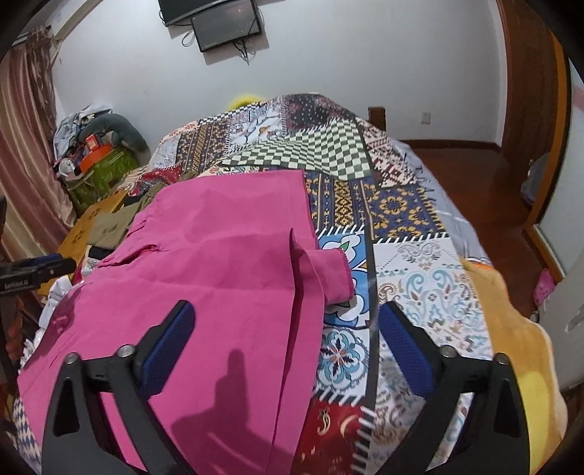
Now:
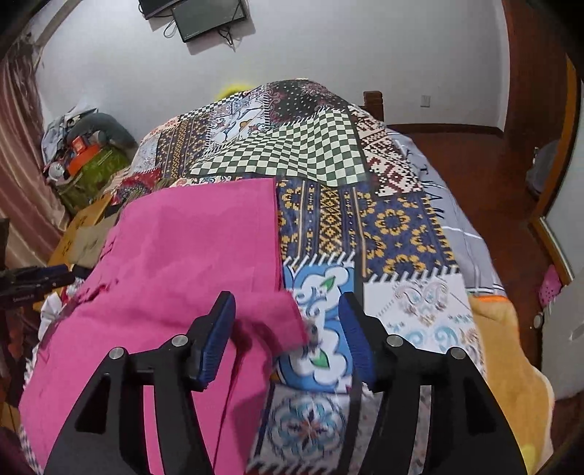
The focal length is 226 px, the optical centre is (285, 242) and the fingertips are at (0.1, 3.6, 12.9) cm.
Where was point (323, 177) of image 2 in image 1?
[336, 173]
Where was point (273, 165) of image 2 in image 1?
[294, 161]
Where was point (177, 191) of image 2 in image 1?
[212, 176]
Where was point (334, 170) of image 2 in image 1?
[344, 167]
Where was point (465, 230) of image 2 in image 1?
[454, 215]
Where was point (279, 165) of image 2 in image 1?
[299, 161]
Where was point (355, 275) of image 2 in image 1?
[366, 239]
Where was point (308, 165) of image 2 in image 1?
[322, 164]
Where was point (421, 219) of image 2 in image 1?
[416, 203]
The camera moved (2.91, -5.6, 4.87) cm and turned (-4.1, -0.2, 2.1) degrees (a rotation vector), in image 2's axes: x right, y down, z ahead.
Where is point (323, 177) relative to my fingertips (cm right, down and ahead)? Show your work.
In image 1: (336, 173)
Lens distortion: too large to triangulate
Depth by eye ≈ 31.9 cm
Right of the camera ≈ 5.6 cm
Down from the camera ≈ -9.5 cm
From the fingertips = (right, down, depth) - fingertips = (5.6, -9.5, 31.9) - (0.1, 3.6, 12.9) = (5.5, -13.1, 19.0) cm
Is that point where the fingertips would close? no
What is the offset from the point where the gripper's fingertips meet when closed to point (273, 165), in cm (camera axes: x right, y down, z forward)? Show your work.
In image 1: (294, 161)
Lens distortion: too large to triangulate
Depth by eye ≈ 31.1 cm
Right of the camera ≈ -1.8 cm
Down from the camera ≈ -11.0 cm
From the fingertips = (right, down, depth) - fingertips = (-1.8, -11.0, 31.1) - (0.1, 3.6, 12.9) = (-1.9, -14.6, 18.2) cm
Is that point where the fingertips would close? no
